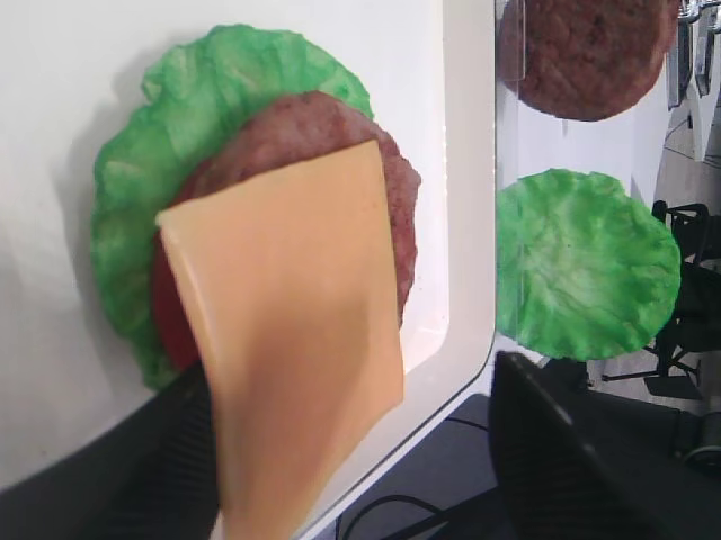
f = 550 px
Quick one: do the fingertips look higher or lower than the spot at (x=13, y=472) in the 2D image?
In the 2D image, the fingertips appear higher than the spot at (x=13, y=472).

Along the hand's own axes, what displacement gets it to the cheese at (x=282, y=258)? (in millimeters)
Move 18 mm to the left, 25 mm up and 7 mm forward.

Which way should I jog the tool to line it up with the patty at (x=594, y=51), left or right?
Right, as far as I can tell.

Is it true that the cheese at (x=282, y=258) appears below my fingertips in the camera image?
No.

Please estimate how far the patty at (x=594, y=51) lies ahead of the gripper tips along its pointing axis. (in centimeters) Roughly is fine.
20 cm in the pointing direction.

